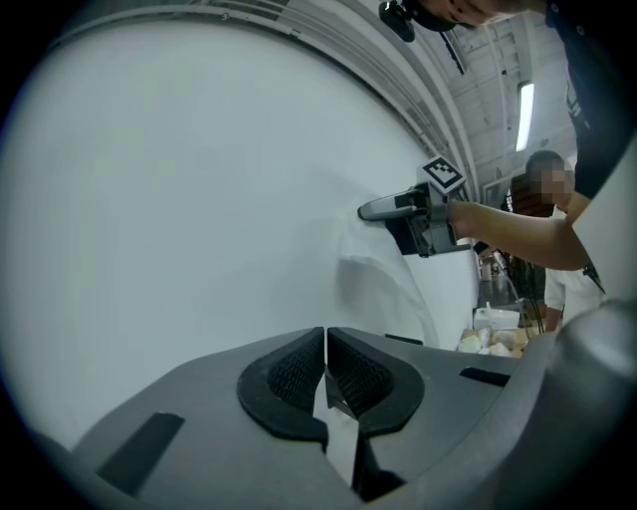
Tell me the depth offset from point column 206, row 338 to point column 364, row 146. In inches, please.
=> 11.9 inches
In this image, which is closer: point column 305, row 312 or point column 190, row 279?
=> point column 190, row 279
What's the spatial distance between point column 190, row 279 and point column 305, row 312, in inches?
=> 5.9 inches
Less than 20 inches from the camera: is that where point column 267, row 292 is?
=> yes
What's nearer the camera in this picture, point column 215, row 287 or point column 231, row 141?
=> point column 215, row 287
